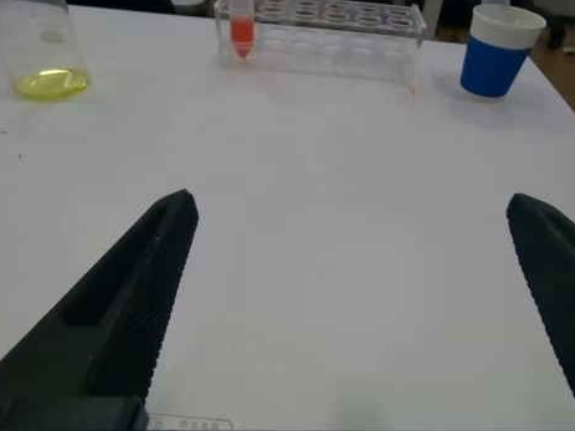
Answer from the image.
[request] The spot at pixel x=501, y=58 is further than the spot at pixel x=422, y=220 by how much in m?
[reply] 0.105 m
[request] Tell me how far into the scene the spot at pixel x=549, y=65 sits, measured from the camera. Give it in m.
[reply] 2.401 m
[request] Which is nearer in depth, the spot at pixel x=354, y=157 or the spot at pixel x=389, y=270?
[reply] the spot at pixel x=389, y=270
